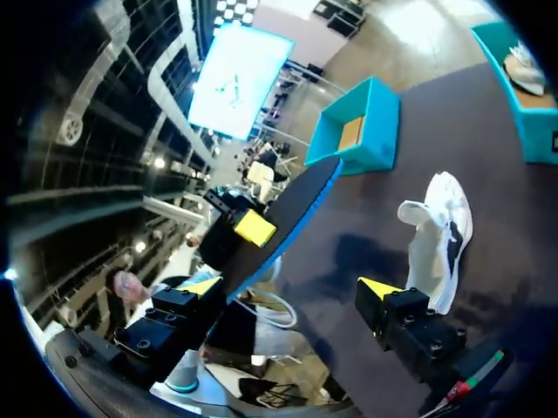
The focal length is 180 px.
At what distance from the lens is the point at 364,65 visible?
2.355 m

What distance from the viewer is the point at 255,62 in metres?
1.069

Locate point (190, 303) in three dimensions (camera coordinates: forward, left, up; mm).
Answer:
(67, 46, -41)

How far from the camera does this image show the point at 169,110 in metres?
4.049

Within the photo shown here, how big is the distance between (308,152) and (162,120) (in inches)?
228.14

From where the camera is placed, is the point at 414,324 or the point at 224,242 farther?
the point at 224,242

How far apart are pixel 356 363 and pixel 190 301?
1.649 feet

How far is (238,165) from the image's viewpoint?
681.5cm

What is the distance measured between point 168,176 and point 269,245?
7.136 meters

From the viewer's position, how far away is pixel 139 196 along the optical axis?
4231 millimetres

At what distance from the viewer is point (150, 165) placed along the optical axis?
438.4cm

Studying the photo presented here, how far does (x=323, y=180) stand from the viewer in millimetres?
146

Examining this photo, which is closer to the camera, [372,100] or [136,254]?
[372,100]

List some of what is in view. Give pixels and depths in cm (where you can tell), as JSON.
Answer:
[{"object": "insole", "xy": [292, 210]}, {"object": "shoe", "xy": [441, 225], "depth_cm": 22.4}]

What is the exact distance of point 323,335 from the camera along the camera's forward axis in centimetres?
50.7

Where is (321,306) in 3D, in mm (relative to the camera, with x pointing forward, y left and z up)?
(579, -105, -325)

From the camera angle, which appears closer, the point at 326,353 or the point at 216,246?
the point at 216,246

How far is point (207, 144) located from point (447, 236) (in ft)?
25.292
